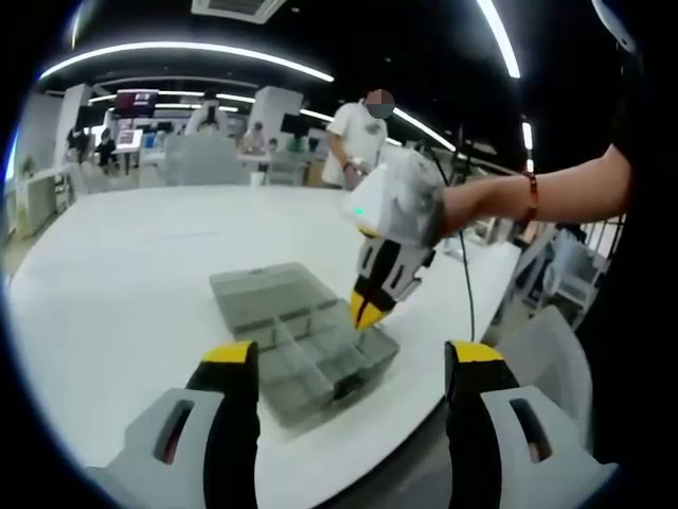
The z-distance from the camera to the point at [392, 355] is twenty-four centimetres.
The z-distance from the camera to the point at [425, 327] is thirty-seven centimetres.
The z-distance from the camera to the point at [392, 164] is sixteen centimetres.
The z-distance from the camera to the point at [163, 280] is twenty-nine centimetres.
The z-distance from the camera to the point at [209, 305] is twenty-nine centimetres.
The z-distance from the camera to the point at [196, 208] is sixty-three centimetres.
